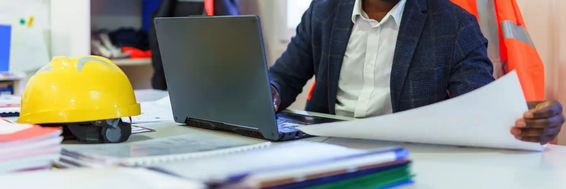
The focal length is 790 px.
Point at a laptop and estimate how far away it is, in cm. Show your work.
Position in the image: (223, 77)
Opposite edges: (155, 19), (296, 138)
Size in pixels = √((296 − 155)² + (138 − 19)²) = 185 px
Physical size ≈ 35.0 cm
Depth = focal length × physical size ÷ size in pixels = 790 × 35.0 ÷ 185 = 149.5 cm
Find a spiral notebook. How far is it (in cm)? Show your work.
Position in the image: (154, 150)
Opposite edges: (61, 157), (268, 142)
Size in pixels = √((268 − 61)² + (157 − 142)²) = 208 px
Physical size ≈ 34.4 cm
Depth = focal length × physical size ÷ size in pixels = 790 × 34.4 ÷ 208 = 130.7 cm
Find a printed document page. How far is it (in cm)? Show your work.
Position in the image: (446, 120)
Opposite edges: (299, 128), (526, 110)
Size in pixels = √((526 − 299)² + (128 − 110)²) = 228 px
Physical size ≈ 40.1 cm
Depth = focal length × physical size ÷ size in pixels = 790 × 40.1 ÷ 228 = 138.9 cm
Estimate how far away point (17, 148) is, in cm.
123.2
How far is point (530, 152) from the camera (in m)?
1.416
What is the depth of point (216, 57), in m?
1.480
